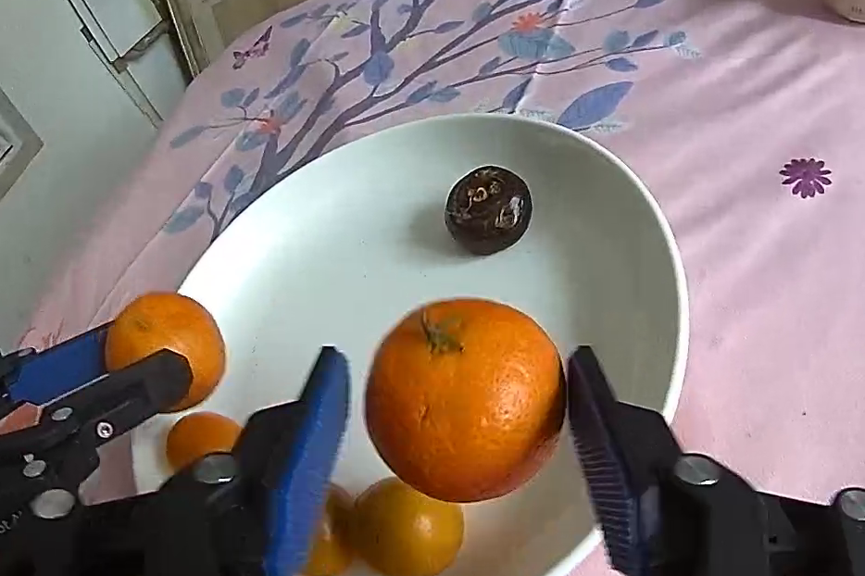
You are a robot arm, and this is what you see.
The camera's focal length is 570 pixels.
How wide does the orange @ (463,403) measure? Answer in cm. 4.1 cm
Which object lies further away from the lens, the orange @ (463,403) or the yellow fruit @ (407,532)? the yellow fruit
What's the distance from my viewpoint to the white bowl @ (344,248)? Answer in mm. 303 mm
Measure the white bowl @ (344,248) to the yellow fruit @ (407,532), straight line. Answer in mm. 175 mm
